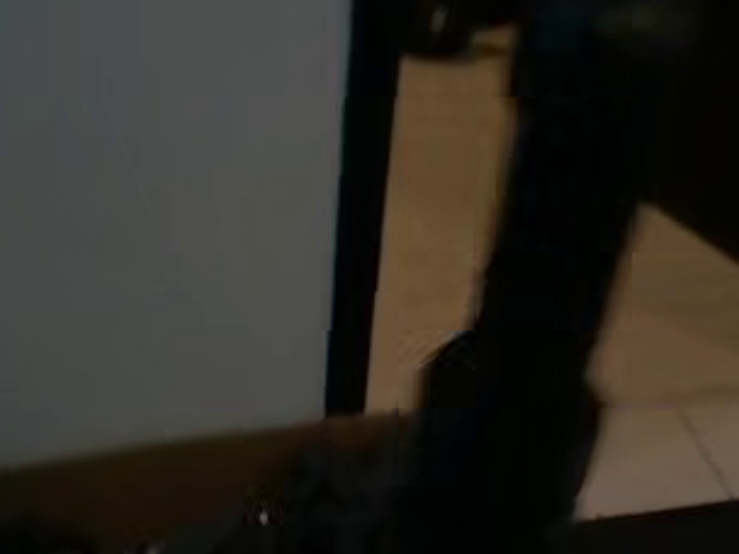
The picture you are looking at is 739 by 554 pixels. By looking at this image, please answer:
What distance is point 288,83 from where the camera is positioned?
1.832 feet

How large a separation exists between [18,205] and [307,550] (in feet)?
0.964

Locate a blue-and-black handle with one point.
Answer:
(514, 419)

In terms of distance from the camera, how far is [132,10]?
517mm

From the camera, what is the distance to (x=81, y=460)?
26.42 inches

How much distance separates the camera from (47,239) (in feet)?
1.899

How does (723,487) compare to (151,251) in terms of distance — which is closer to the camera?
(151,251)

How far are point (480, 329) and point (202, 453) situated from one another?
615mm

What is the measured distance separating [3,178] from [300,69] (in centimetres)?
16.9

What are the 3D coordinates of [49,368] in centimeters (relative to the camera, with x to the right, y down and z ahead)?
(-19.9, 5.7, 62.9)

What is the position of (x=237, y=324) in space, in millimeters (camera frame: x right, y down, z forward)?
(-86, 31, 642)

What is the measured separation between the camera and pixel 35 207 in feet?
1.857

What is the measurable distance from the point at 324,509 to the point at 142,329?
0.175 meters

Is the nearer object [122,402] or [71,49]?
[71,49]

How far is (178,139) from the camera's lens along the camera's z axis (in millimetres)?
562

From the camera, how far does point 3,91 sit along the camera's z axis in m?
0.526

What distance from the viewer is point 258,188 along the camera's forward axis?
0.590m
